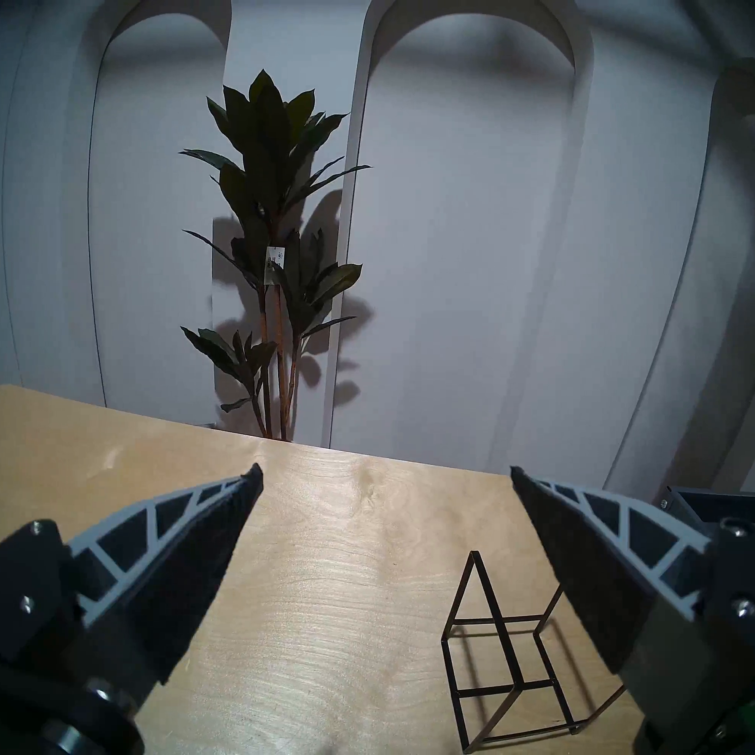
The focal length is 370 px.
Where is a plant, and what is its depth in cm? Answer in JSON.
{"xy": [276, 134], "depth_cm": 96.1}
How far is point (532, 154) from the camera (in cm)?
134.2
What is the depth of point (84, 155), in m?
1.39
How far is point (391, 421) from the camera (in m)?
1.79
